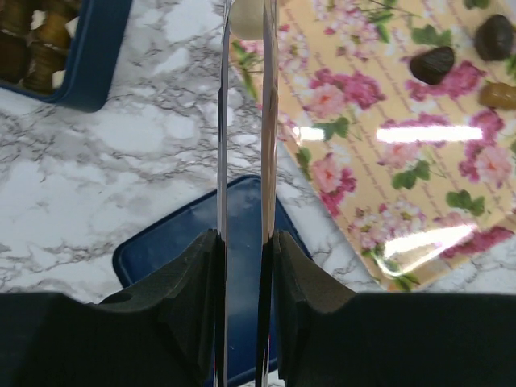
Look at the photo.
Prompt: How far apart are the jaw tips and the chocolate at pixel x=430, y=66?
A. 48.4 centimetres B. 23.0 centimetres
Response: B. 23.0 centimetres

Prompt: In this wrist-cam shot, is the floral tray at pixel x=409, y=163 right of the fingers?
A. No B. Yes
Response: B. Yes

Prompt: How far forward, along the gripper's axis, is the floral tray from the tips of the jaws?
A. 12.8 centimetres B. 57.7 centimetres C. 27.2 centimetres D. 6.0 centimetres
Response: A. 12.8 centimetres

